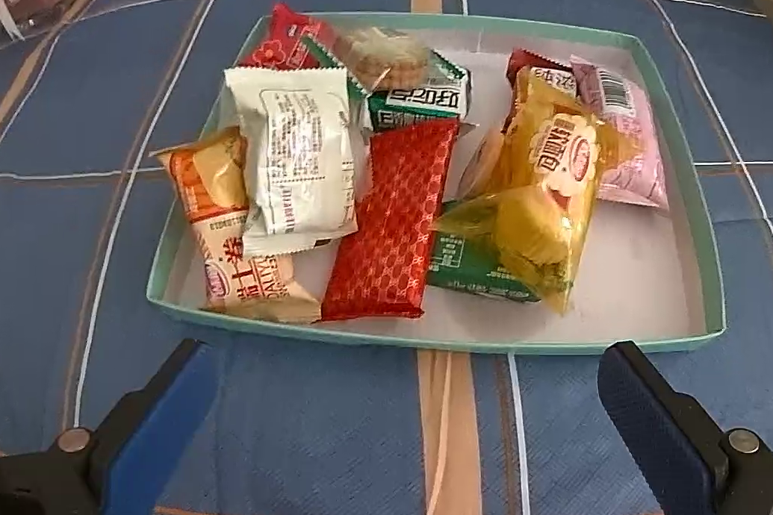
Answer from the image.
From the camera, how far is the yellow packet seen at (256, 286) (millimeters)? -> The camera is 197 mm from the yellow packet seen at (256, 286).
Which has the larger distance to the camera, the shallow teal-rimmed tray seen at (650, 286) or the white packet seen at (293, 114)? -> Probably the shallow teal-rimmed tray.
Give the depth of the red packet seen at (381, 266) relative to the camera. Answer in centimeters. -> Roughly 20.8 cm.
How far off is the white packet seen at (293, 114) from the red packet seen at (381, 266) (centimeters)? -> About 7.8 cm, straight-line.
